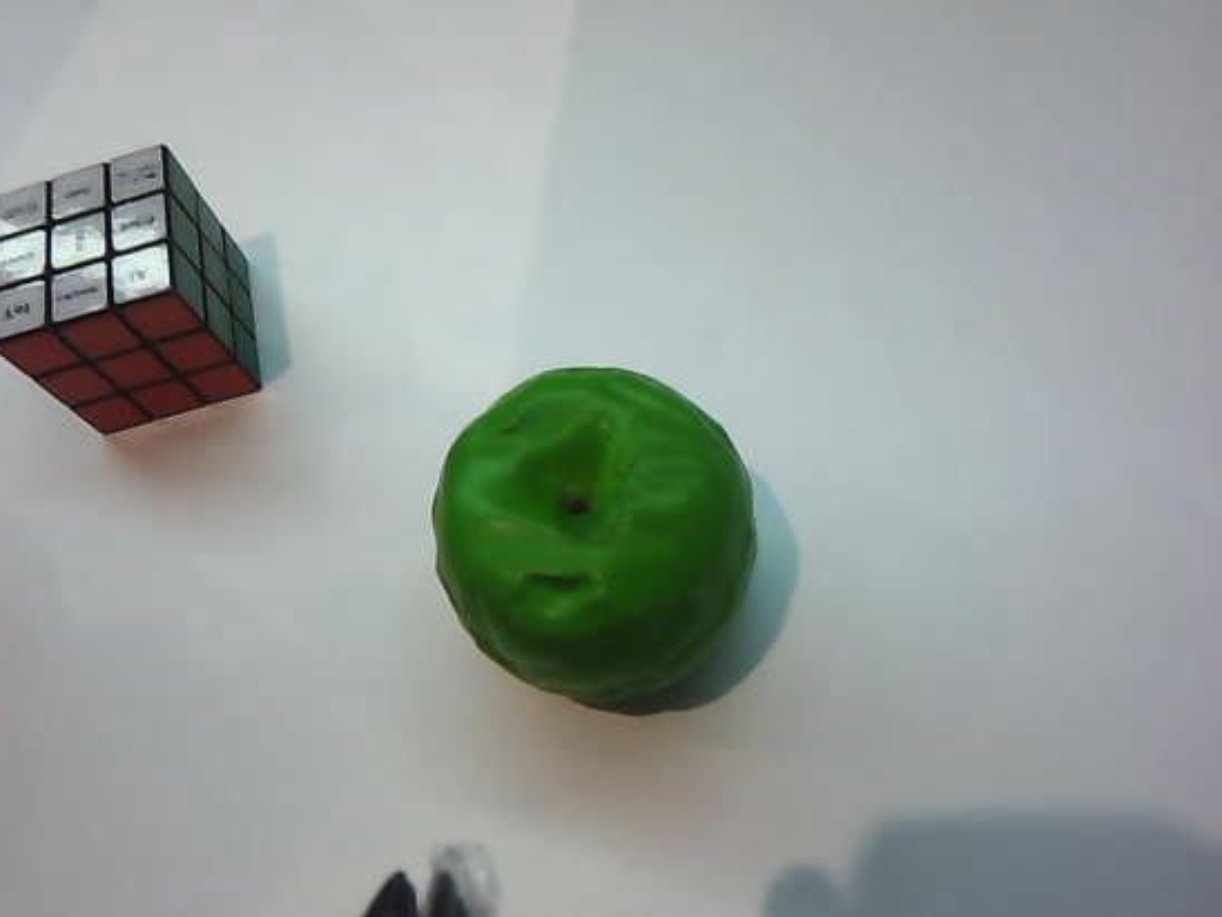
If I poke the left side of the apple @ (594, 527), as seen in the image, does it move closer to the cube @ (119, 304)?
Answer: No
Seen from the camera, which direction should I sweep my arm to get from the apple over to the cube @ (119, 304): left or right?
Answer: Left
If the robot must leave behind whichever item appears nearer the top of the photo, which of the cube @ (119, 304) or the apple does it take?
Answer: The apple
